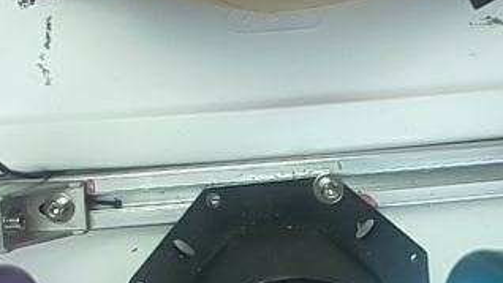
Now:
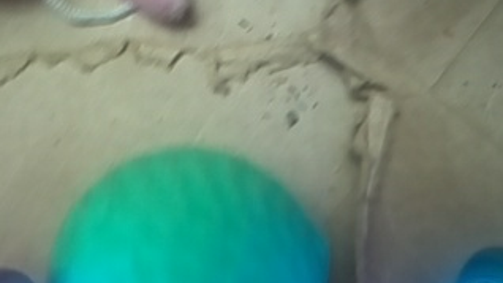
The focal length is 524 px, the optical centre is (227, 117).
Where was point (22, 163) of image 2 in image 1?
out of view
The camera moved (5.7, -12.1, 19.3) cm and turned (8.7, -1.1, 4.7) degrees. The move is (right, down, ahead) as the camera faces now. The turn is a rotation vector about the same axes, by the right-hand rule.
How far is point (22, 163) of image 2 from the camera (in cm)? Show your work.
Match in image 1: out of view, so can't triangulate
Depth ≈ 9.9 cm
